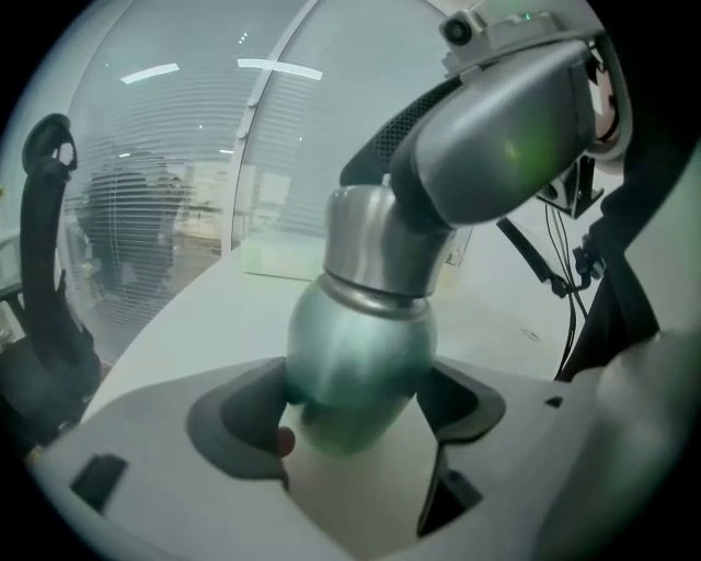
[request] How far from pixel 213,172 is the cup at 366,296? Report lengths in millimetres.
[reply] 604 millimetres
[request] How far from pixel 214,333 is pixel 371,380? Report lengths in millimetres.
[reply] 174 millimetres
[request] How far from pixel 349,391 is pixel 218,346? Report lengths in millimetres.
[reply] 146 millimetres
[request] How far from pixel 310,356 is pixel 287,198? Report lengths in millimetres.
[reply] 519 millimetres
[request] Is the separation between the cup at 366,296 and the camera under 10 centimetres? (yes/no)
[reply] Yes
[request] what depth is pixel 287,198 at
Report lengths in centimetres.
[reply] 46.2 centimetres
